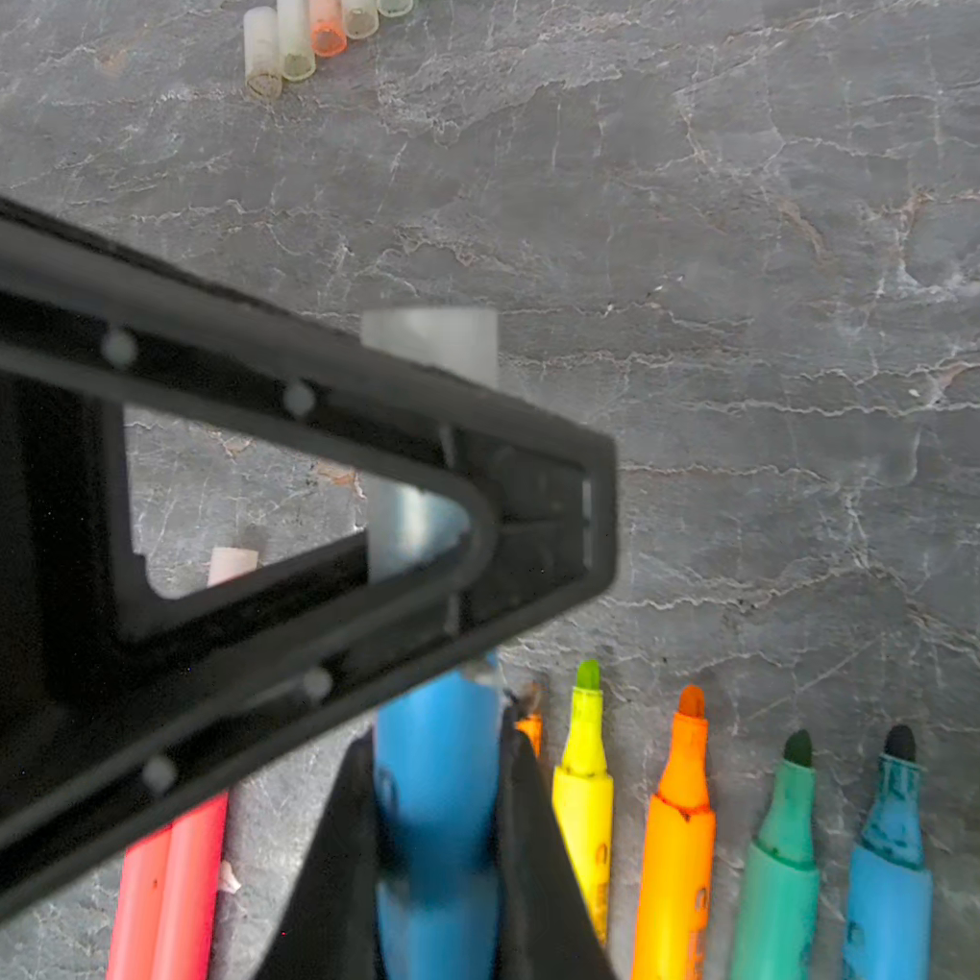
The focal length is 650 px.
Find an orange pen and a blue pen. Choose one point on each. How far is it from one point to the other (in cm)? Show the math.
Orange pen: at (682, 823), depth ≈ 15.4 cm
Blue pen: at (887, 903), depth ≈ 13.8 cm
Offset across the image ≈ 3.8 cm
Depth offset = 15.4 − 13.8 = 1.6 cm
Straight-line distance = √(offset across the image² + depth offset²) = √(3.8² + 1.6²) = 4.1 cm
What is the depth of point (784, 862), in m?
0.146
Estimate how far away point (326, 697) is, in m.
0.063
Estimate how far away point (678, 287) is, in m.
0.202
